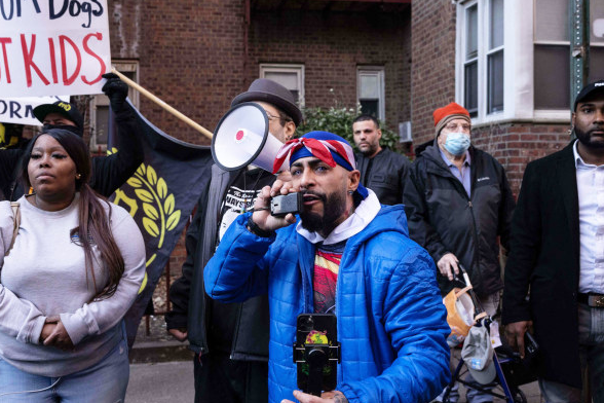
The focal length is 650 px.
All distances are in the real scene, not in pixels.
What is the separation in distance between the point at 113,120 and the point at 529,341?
266cm

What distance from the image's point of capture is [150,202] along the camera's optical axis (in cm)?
434

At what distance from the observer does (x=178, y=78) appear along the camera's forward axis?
11.9 metres

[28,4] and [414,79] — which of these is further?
[414,79]

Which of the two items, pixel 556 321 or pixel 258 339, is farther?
pixel 556 321

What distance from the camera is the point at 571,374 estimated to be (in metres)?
3.27

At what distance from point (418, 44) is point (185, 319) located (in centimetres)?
865

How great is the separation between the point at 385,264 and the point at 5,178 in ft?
8.59

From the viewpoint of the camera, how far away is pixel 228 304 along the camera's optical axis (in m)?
2.97

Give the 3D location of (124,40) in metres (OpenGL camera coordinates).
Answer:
(-3.20, 2.90, -11.72)

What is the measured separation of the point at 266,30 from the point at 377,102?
2.65m

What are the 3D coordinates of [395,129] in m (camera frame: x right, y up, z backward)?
(1.90, 1.47, -13.11)

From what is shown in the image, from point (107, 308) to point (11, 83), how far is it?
1.80 metres

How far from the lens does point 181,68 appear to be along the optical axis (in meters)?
11.9

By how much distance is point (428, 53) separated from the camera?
34.2 ft

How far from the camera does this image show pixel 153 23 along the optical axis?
1183cm

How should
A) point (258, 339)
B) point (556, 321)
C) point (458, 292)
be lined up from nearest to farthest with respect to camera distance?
point (258, 339) → point (556, 321) → point (458, 292)

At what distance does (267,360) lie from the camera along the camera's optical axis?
268 centimetres

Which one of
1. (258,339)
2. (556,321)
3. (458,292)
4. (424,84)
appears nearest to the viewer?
(258,339)

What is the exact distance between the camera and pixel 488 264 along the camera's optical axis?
4.77 meters

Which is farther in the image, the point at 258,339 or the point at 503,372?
the point at 503,372

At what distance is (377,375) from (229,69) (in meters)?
10.6

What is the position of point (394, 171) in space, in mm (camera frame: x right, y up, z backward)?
(830, 270, -5772)
